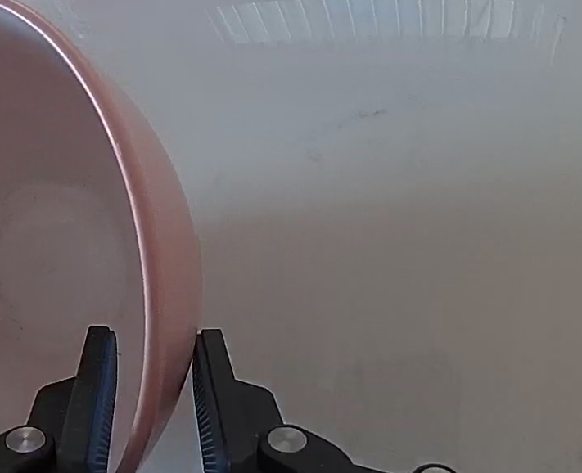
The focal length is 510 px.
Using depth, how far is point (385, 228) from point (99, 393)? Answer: 0.112 m
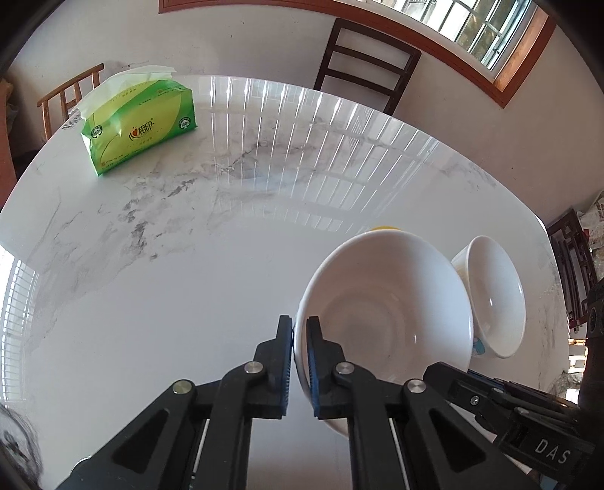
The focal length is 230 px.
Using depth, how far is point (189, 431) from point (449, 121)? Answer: 1.221 m
